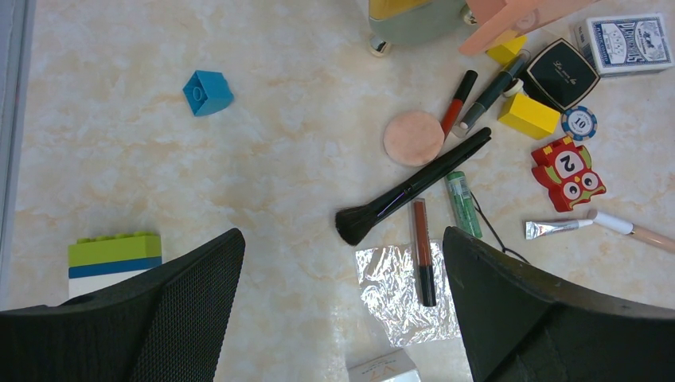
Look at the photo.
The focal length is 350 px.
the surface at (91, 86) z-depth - 13.5 inches
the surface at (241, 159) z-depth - 13.5 inches
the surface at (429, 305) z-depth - 12.8 inches
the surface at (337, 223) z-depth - 12.9 inches
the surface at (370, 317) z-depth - 13.0 inches
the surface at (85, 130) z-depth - 13.2 inches
